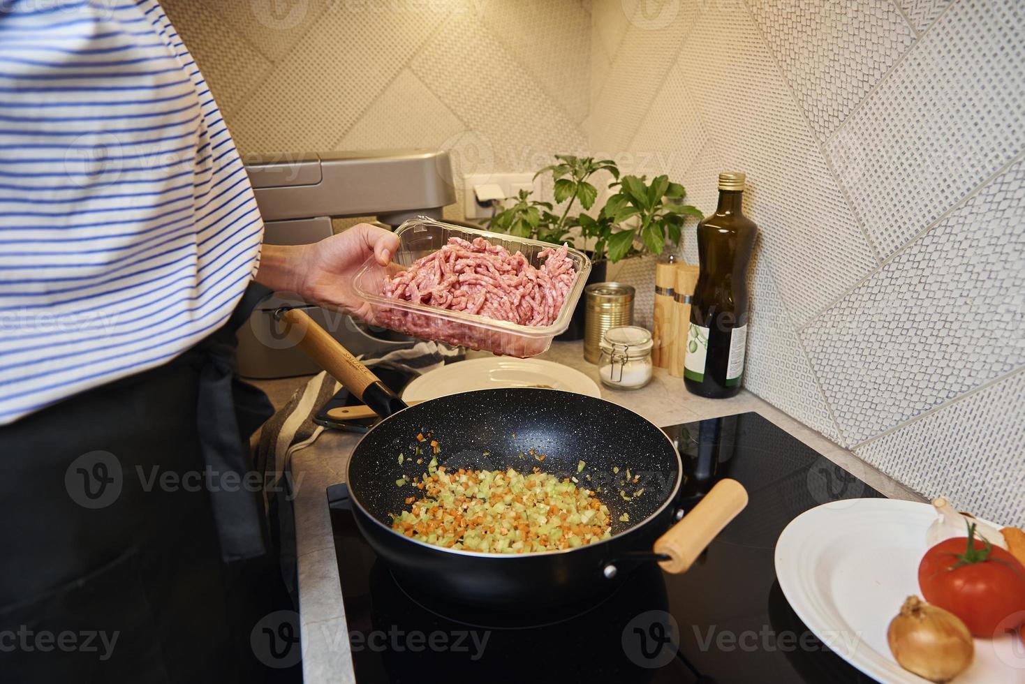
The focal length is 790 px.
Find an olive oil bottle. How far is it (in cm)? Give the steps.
Location: (720, 296)
Opposite edges: (711, 396), (733, 173)
Size in pixels = sqrt((733 - 711)^2 + (396 - 173)^2) = 224 px
Physical size ≈ 23.8 cm
Distance = focal length * physical size / size in pixels = 790 * 23.8 / 224 = 83.9 cm
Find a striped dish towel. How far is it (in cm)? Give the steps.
Location: (308, 432)
Opposite edges: (264, 506), (418, 342)
Size in pixels = sqrt((418 - 264)^2 + (506 - 342)^2) = 225 px
Physical size ≈ 22.9 cm
Distance = focal length * physical size / size in pixels = 790 * 22.9 / 225 = 80.4 cm
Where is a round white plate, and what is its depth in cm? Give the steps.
Location: (498, 377)
Opposite edges: (406, 385), (591, 379)
Size in pixels = sqrt((591 - 406)^2 + (385 - 379)^2) = 185 px
Physical size ≈ 21.0 cm
Distance = focal length * physical size / size in pixels = 790 * 21.0 / 185 = 89.7 cm
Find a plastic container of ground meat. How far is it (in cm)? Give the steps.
Location: (461, 322)
Opposite edges: (355, 276), (572, 311)
Size in pixels = sqrt((572 - 355)^2 + (311 - 276)^2) = 220 px
Physical size ≈ 18.9 cm
Distance = focal length * physical size / size in pixels = 790 * 18.9 / 220 = 67.9 cm
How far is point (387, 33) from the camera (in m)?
1.042
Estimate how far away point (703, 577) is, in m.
0.619
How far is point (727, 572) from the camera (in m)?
0.621
